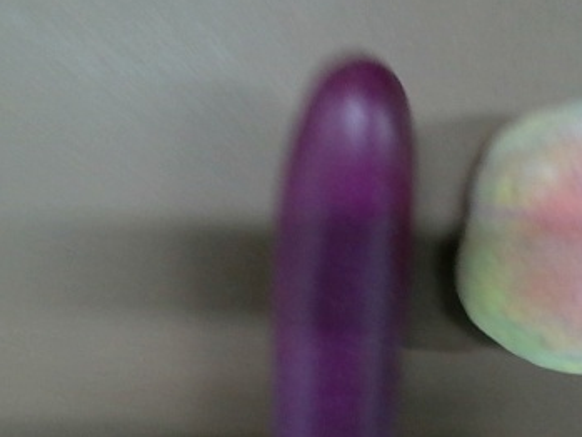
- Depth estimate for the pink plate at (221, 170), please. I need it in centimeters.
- can't see any pink plate
- The spot at (362, 177) and the spot at (234, 117): which is further from the camera?
- the spot at (234, 117)
- Point to the eggplant.
- (342, 367)
